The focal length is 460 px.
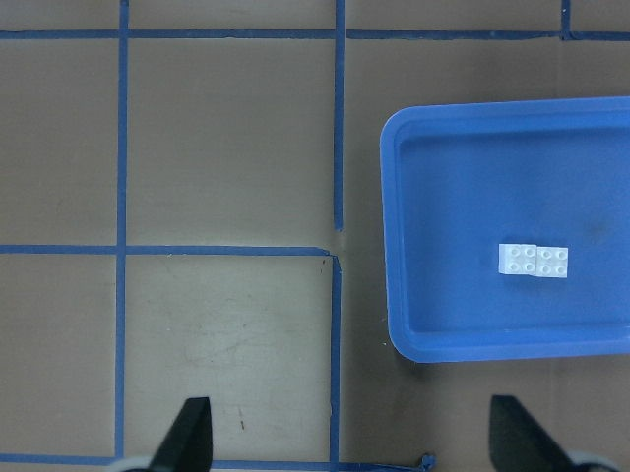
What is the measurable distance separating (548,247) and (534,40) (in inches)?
8.96

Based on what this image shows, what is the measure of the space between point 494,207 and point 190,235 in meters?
0.338

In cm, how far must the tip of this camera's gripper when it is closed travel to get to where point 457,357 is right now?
34.8

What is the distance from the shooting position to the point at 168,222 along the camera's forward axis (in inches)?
20.09

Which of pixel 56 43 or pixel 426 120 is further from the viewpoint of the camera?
pixel 56 43

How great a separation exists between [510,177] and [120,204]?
433 mm

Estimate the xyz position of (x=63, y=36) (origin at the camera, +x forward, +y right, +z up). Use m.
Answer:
(0.511, -0.285, 0.226)

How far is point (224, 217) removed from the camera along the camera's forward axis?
50.9 cm

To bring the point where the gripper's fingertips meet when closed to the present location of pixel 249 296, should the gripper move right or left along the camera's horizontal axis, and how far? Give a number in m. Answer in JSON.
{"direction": "left", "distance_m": 0.088}

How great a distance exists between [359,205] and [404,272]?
0.089 meters

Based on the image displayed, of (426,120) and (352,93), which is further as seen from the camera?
(352,93)

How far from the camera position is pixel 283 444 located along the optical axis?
509mm

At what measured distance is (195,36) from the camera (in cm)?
50.8

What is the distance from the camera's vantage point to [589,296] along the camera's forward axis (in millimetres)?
499

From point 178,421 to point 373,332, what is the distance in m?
0.396

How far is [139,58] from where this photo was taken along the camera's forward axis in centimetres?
51.0

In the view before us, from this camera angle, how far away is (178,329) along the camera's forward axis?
51.1 cm

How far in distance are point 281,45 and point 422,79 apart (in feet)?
0.528

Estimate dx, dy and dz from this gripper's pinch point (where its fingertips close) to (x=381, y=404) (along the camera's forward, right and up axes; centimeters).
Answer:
(34.6, 5.8, -12.8)

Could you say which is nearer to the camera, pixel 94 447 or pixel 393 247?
pixel 393 247

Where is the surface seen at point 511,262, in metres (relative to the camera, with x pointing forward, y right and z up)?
(0.481, 0.204, -0.025)

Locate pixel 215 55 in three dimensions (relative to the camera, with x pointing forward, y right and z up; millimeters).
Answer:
(508, -114, 203)

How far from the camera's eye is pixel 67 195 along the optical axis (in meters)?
0.512

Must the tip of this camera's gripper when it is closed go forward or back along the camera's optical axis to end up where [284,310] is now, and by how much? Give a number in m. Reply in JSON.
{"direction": "forward", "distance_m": 0.348}

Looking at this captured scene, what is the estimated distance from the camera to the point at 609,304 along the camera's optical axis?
49.9cm
